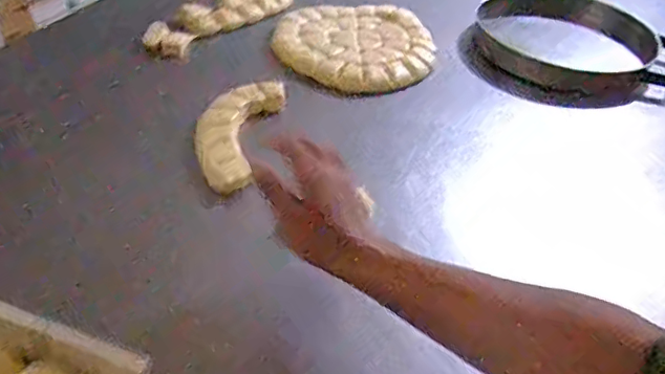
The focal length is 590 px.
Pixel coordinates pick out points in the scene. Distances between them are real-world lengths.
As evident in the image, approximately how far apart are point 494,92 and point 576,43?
253 millimetres

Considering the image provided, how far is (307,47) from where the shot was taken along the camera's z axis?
966 millimetres

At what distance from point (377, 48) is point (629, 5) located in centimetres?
99.8

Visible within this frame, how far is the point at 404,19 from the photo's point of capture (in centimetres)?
106.3

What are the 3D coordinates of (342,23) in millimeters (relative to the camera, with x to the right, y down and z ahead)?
(18, -295, 1057)

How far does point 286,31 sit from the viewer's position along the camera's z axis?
3.308 ft

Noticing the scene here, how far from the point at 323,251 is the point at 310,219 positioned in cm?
3.2

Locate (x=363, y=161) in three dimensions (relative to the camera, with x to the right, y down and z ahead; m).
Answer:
(0.044, -0.036, 0.835)

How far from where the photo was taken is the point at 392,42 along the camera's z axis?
3.297ft

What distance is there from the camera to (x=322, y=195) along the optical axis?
0.538m

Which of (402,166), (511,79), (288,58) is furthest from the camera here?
(511,79)

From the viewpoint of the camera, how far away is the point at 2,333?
0.383 m

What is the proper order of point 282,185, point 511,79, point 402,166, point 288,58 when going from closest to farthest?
1. point 282,185
2. point 402,166
3. point 288,58
4. point 511,79

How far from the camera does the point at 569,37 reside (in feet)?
3.553

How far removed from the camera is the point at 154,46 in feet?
3.126

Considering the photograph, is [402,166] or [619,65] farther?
[619,65]

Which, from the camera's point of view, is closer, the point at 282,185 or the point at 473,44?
the point at 282,185

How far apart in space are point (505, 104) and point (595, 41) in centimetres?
25.1

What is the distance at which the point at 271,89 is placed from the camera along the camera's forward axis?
857 millimetres

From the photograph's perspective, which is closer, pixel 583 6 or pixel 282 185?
pixel 282 185

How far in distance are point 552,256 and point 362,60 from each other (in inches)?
18.37

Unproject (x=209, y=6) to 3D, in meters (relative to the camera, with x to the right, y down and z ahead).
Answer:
(-0.220, -0.322, 1.044)

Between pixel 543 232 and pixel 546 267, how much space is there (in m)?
0.067
